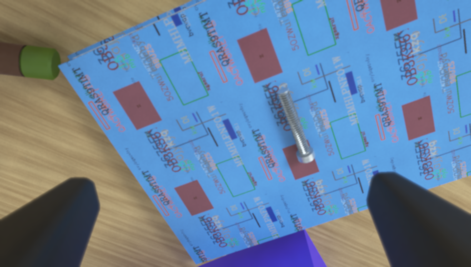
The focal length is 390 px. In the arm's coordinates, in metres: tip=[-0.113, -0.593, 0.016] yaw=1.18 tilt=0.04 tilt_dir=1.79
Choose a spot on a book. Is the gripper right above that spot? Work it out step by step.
Book: at (234, 124)
Going straight down, the gripper lands at: (226, 83)
Gap right in the picture ≈ 0.004 m
Gap up in the picture ≈ -0.019 m
Picture right, in the arm's axes = (cos(yaw), sin(yaw)) = (cos(1.18), sin(1.18)) = (0.381, 0.925)
Picture up, in the arm's axes = (-sin(yaw), cos(yaw)) = (-0.925, 0.381)
Move = gap right × picture right + gap up × picture up = 0.004 × (0.381, 0.925) + (-0.019) × (-0.925, 0.381) = (0.019, -0.004) m
New position = tip + move = (-0.113, -0.593) + (0.019, -0.004) = (-0.094, -0.597) m
Length of the move = √(0.019² + (-0.004)²) = 0.019 m
Lined up (within 0.02 m)? 0.019 < 0.02, so yes
